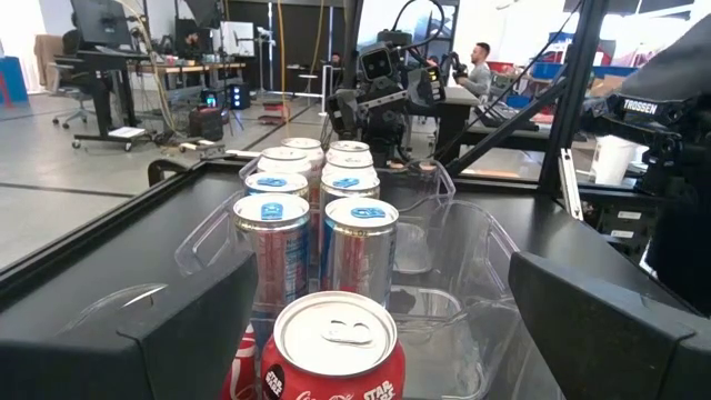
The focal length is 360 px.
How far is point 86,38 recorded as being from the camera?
12.393ft

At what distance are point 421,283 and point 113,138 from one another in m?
4.750

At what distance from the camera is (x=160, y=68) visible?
14.054ft

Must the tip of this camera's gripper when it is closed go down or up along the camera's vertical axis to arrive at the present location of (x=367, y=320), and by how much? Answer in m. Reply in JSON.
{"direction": "down", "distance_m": 0.034}

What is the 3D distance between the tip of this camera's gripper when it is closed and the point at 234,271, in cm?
4.6

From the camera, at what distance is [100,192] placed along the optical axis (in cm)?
297.0

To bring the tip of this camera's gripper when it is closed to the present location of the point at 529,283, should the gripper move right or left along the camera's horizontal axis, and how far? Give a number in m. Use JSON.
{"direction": "right", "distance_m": 0.037}

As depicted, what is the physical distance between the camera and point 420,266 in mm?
452

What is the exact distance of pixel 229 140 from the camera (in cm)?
439.5

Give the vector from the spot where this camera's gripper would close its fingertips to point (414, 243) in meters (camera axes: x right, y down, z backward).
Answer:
(0.062, 0.032, -0.353)

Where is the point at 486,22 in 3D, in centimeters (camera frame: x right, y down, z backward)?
(120.2, -171.0, -337.1)

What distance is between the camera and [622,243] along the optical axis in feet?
2.345

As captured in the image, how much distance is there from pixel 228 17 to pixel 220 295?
17.195 ft

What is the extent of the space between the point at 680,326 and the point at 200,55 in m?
5.015

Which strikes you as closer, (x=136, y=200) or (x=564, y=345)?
(x=564, y=345)

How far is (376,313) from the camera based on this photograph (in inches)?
6.62

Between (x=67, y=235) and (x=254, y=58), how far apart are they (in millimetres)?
4757

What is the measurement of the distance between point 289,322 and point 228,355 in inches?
3.09

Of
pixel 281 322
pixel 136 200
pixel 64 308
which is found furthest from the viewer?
pixel 136 200

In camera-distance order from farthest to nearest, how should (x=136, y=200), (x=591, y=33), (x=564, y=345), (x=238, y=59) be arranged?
(x=238, y=59)
(x=591, y=33)
(x=136, y=200)
(x=564, y=345)

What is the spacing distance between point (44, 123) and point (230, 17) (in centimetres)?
307.3

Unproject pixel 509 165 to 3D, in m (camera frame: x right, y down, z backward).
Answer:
(0.380, -0.098, -0.904)

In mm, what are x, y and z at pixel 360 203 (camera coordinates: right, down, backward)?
(1, 0, -266)

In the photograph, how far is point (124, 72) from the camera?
4.269 metres

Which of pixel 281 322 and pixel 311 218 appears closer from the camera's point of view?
pixel 281 322

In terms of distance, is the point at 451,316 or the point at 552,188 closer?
the point at 451,316

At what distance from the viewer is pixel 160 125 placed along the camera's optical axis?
187.78 inches
